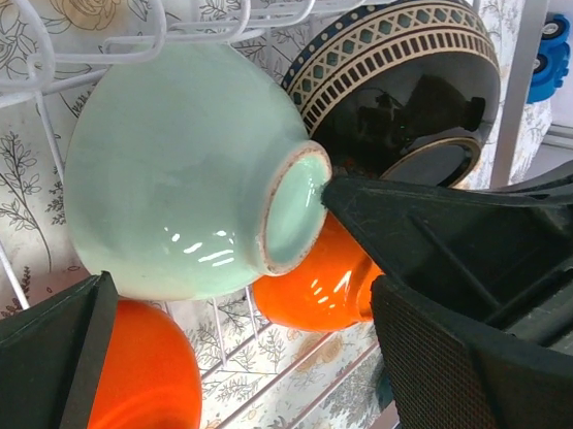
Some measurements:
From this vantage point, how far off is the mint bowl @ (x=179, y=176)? Approximately 14.9cm.
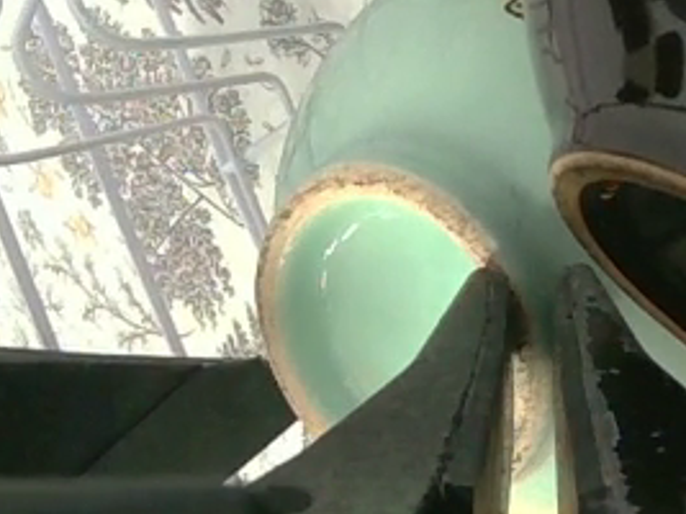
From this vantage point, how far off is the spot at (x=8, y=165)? Approximately 46.1cm.
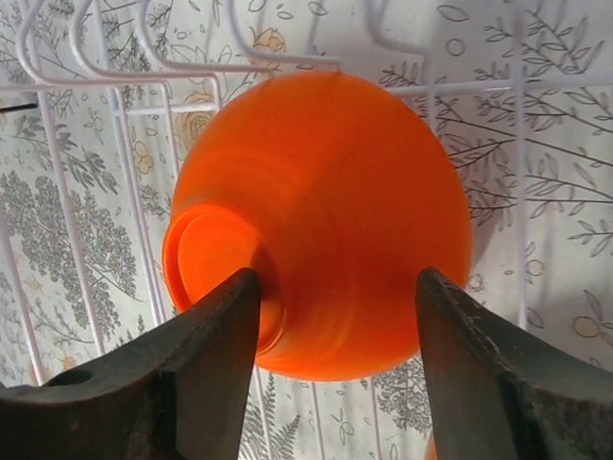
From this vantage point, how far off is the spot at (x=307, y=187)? Approximately 14.3cm.
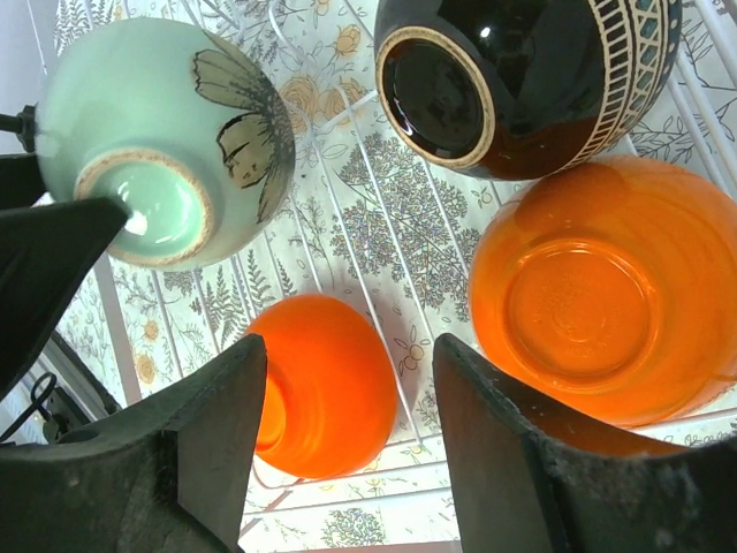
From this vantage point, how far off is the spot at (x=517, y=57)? Approximately 14.8cm.
